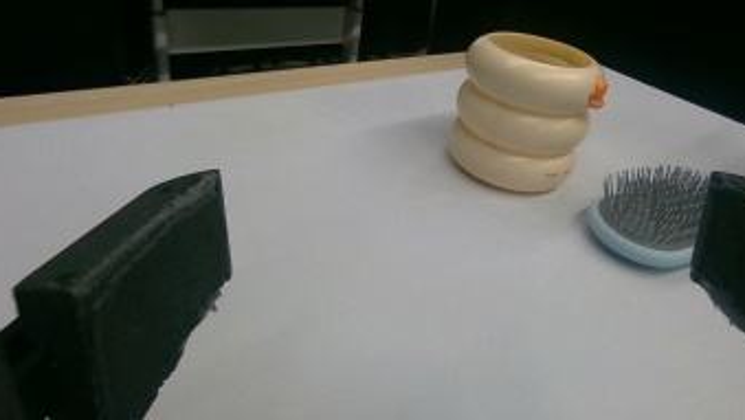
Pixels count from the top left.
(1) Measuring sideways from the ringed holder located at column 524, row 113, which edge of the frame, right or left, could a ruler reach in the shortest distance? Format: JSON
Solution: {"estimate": "right"}
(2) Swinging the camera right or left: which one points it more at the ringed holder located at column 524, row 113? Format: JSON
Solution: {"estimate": "right"}
